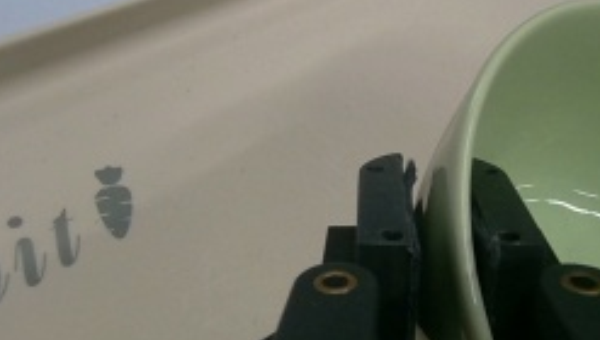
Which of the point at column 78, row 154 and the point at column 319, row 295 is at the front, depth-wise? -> The point at column 319, row 295
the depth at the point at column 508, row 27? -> 0.210 m
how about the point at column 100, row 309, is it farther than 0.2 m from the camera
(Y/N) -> N
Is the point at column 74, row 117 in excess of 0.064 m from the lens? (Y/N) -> Y
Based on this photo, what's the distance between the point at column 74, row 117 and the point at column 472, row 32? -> 0.145 m
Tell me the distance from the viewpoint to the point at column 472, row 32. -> 0.203 m
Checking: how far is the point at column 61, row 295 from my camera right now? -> 0.125 m
